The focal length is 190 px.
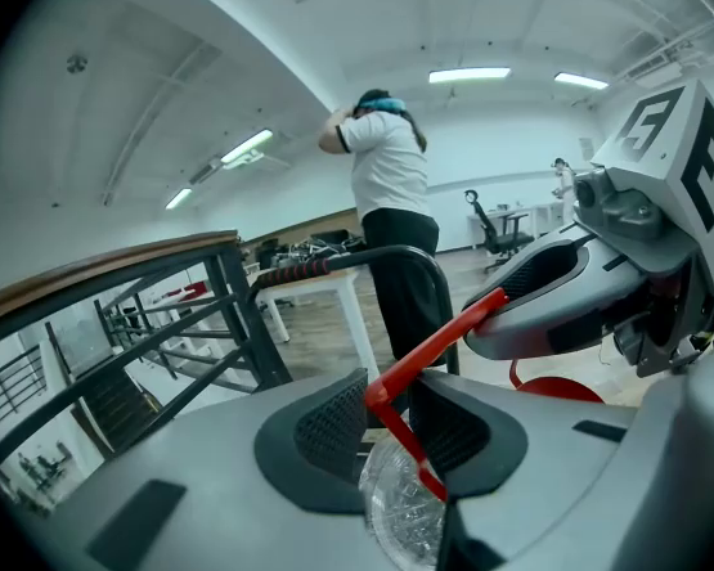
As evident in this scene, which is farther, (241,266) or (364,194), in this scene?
(364,194)

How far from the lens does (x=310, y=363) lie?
155.8cm

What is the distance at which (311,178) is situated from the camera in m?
4.14

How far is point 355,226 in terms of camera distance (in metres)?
4.34

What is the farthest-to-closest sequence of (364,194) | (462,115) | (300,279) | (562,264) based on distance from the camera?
(462,115), (364,194), (300,279), (562,264)

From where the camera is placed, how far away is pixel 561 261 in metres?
0.09

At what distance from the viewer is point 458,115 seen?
9.235ft

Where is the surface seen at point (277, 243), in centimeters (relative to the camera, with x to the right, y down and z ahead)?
(-118.3, -60.2, 277.2)

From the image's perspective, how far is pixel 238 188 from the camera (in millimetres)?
4685

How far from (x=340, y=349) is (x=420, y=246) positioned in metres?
1.19

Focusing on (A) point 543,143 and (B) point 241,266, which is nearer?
(B) point 241,266

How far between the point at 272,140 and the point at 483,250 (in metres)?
4.96

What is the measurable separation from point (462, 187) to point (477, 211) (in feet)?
6.32

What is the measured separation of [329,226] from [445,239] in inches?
106.49

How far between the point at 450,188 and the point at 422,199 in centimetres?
358.7

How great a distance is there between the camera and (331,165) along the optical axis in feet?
12.85

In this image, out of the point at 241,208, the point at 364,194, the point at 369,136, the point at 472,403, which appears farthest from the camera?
the point at 241,208

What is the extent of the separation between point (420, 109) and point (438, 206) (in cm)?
212.8

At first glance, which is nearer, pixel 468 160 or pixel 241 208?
pixel 468 160

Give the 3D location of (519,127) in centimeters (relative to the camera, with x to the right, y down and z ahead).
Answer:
(330.4, -332.1, 247.9)

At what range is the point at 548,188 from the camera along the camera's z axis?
2.76 meters

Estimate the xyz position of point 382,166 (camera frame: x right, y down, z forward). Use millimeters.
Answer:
(95, -487, 708)

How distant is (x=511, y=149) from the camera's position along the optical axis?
8.990 feet
